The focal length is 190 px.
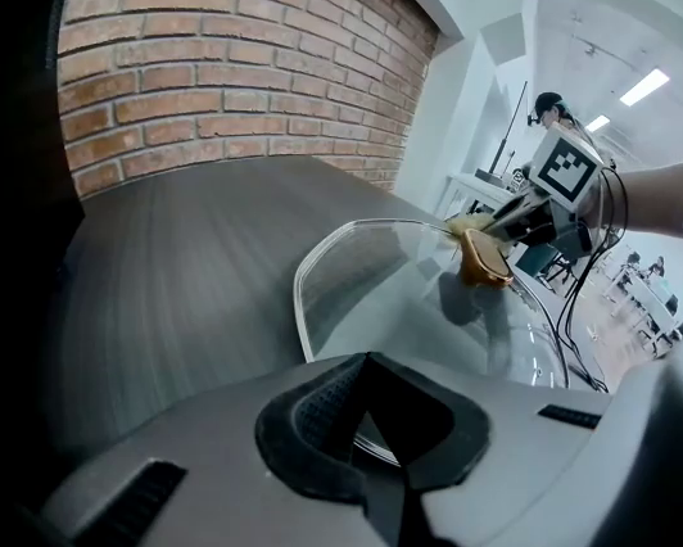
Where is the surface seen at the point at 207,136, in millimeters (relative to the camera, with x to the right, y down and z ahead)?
(-329, -313, 353)

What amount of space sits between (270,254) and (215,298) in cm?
7.1

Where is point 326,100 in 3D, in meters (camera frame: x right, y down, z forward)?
(-0.060, -0.529, 0.469)

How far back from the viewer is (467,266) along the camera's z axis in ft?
0.448

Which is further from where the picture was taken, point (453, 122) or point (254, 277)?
point (453, 122)

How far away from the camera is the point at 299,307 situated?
15.0 cm

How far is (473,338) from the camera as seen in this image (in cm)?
15.3

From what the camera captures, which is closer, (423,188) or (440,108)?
(440,108)

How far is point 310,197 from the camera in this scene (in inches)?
12.58

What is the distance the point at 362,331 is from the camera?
0.149m

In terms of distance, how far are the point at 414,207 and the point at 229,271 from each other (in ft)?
1.136

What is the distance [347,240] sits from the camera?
234mm

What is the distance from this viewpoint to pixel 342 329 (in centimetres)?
14.9

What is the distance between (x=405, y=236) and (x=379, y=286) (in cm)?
11.4

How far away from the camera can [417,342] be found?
0.482 feet

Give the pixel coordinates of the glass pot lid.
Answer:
(376, 284)

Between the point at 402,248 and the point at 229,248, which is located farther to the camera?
the point at 402,248

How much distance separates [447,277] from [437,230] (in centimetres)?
10.7
